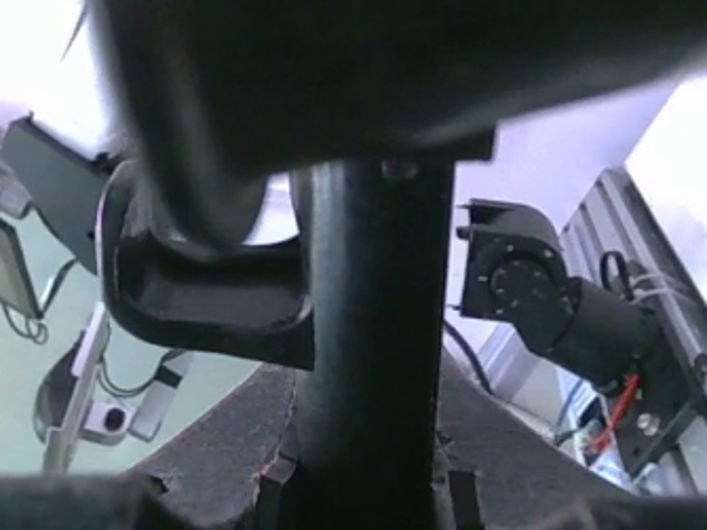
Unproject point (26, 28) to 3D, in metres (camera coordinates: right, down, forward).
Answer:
(-0.344, -0.249, 0.860)

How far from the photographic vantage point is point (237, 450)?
9.6 cm

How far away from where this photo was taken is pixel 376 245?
0.074 metres

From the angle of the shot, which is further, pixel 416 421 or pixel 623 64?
pixel 416 421

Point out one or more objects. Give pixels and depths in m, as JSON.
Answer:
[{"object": "scoop handle", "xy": [368, 353], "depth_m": 0.078}]

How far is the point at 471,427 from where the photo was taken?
4.13 inches

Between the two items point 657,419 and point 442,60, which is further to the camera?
point 657,419

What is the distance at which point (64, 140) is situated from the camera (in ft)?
1.697

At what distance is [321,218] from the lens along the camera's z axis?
0.246ft

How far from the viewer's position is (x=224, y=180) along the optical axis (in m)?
0.068

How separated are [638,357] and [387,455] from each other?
509mm

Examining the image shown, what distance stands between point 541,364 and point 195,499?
0.684 metres

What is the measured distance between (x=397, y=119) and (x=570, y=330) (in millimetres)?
505

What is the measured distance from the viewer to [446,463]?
9.4cm

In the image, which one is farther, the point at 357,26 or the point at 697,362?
the point at 697,362

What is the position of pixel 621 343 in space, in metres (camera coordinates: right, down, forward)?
(0.180, 0.052, 0.551)

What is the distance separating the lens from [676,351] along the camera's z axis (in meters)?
0.519

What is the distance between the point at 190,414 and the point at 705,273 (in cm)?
64.9
